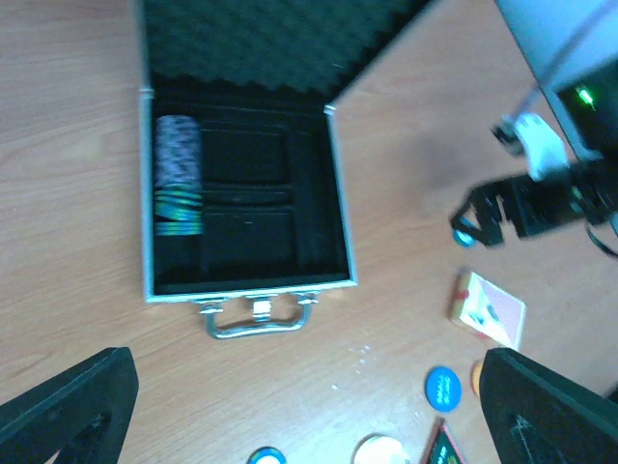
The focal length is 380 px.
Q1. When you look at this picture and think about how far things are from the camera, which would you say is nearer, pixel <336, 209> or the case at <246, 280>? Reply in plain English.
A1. Comparing pixel <336, 209> with the case at <246, 280>, the nearer to the camera is the case at <246, 280>.

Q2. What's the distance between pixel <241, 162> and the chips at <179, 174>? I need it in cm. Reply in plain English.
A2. Measured point to point, pixel <241, 162> and the chips at <179, 174> are 8.1 centimeters apart.

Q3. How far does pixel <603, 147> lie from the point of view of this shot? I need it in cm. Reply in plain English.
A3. The camera is separated from pixel <603, 147> by 30.3 centimeters.

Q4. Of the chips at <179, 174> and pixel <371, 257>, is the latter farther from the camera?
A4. Yes.

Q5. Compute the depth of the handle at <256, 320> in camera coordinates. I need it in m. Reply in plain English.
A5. In camera coordinates, the handle at <256, 320> has a depth of 0.370 meters.

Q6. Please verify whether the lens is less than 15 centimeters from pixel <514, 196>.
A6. No.

